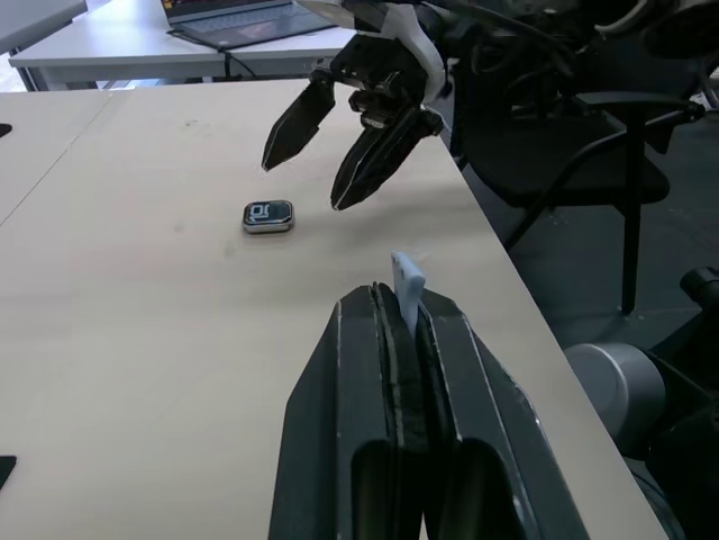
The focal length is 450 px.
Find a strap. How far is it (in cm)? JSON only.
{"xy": [407, 285], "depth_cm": 7.5}
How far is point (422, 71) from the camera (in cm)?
27.3
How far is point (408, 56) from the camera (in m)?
0.268
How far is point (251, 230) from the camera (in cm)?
32.8
